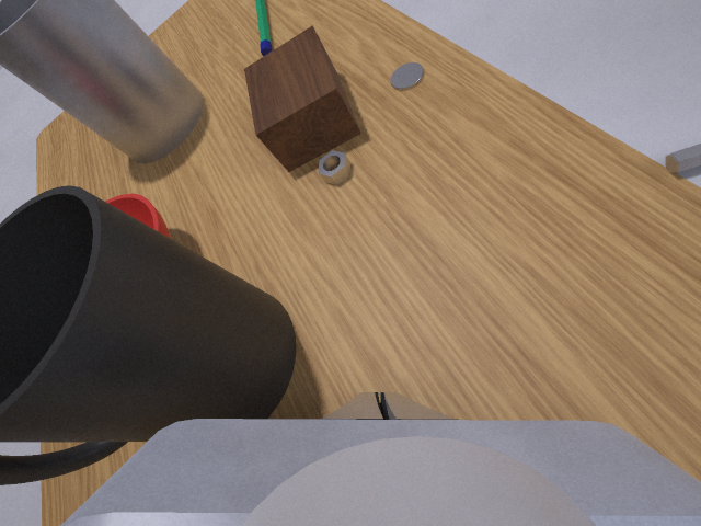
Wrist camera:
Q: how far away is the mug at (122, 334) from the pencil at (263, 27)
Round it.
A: approximately 29 centimeters
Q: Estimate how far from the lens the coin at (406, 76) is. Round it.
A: approximately 22 centimeters
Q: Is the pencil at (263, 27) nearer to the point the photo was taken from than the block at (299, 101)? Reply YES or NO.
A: NO
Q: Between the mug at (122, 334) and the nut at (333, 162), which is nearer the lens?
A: the mug
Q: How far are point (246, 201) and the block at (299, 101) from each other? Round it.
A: approximately 7 centimeters
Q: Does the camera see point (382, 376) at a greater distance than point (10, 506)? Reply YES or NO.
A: NO
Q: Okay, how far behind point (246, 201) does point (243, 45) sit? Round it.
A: approximately 8 centimeters
